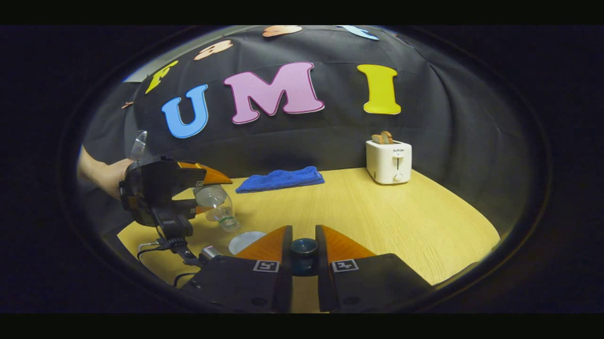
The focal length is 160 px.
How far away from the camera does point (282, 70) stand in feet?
1.597

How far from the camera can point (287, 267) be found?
0.073 metres

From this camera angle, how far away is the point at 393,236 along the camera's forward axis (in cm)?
24.6

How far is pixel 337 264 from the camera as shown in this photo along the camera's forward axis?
0.225 feet

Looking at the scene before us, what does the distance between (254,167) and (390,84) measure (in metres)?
0.772

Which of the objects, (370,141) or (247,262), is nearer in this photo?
(247,262)

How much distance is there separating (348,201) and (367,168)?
0.875 ft

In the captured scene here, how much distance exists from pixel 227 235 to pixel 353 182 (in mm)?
469

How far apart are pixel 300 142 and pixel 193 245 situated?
57.6cm

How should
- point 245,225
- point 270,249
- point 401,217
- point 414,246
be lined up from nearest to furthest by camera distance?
point 270,249 < point 414,246 < point 401,217 < point 245,225

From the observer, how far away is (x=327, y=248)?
0.096 metres

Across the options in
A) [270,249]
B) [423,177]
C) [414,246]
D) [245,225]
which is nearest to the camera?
[270,249]

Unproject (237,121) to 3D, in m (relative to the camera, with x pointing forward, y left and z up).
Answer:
(0.575, 0.283, 0.254)

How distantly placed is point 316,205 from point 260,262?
0.375m

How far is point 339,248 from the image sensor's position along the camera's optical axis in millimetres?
94

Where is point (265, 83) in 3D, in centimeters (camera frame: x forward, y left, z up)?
(50.9, 15.4, 42.6)

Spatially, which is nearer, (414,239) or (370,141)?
(414,239)

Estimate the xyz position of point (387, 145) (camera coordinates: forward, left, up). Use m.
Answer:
(0.436, -0.277, 0.104)

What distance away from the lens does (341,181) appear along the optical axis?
0.576 meters

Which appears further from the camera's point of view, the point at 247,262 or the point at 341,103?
the point at 341,103

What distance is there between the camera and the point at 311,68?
1.569 ft

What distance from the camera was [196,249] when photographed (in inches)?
10.20

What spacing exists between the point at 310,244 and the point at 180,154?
2.936ft
